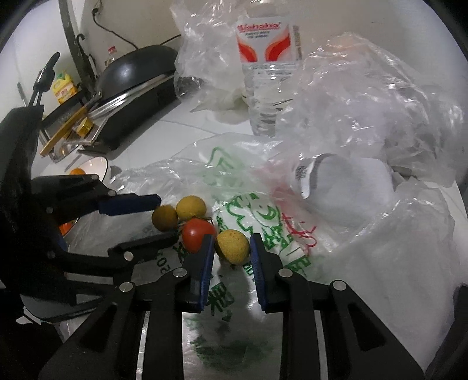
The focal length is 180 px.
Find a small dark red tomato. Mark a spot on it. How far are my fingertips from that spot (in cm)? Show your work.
Where the fingertips would meet: at (233, 240), depth ≈ 12.9 cm
Small dark red tomato: at (195, 229), depth ≈ 13.4 cm
Forward = object depth − fingertip depth = 13.4 − 12.9 = 0.5 cm
Right of the fingertips ≈ -2.9 cm
Down from the fingertips ≈ -0.7 cm
Straight-line distance = √(forward² + right² + down²) = √(0.5² + (-2.9)² + (-0.7)²) = 3.0 cm
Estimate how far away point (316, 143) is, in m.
0.105
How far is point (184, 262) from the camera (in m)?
0.088
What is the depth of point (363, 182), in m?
0.090
